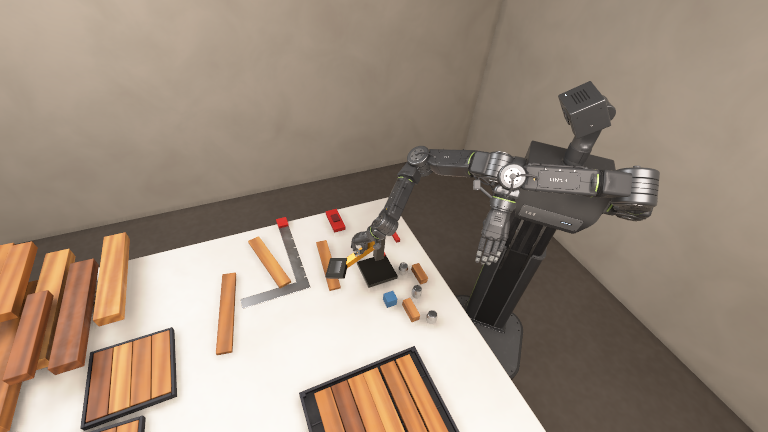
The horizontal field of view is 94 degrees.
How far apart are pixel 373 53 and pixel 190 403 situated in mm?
2423

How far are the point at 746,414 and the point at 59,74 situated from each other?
13.847ft

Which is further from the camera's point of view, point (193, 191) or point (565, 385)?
point (193, 191)

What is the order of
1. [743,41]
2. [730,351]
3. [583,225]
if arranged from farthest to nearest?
1. [730,351]
2. [743,41]
3. [583,225]

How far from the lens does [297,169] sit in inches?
121.37

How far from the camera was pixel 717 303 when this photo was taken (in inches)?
77.40

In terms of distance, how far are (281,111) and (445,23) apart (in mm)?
1418

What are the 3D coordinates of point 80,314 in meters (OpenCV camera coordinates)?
(-1.068, 0.347, 1.268)

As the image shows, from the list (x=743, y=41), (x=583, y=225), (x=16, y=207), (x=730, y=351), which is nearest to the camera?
(x=583, y=225)

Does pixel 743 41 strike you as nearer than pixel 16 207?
Yes

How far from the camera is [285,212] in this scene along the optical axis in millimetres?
2927

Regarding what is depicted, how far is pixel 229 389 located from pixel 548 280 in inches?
86.82

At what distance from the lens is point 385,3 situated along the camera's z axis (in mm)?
2478

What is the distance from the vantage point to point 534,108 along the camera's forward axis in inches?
110.17

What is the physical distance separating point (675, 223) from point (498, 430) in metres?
1.696

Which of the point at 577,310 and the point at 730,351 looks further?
the point at 577,310

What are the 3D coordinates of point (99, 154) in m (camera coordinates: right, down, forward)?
(-1.864, -0.403, 2.362)

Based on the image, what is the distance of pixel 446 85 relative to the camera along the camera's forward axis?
3146 mm

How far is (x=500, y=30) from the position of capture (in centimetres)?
292.6

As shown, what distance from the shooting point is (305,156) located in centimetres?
302.9

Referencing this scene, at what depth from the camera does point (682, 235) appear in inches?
80.53

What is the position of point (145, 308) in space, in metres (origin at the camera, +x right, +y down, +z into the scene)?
(-0.938, 0.364, 1.418)

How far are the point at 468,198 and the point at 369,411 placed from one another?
233.1 centimetres
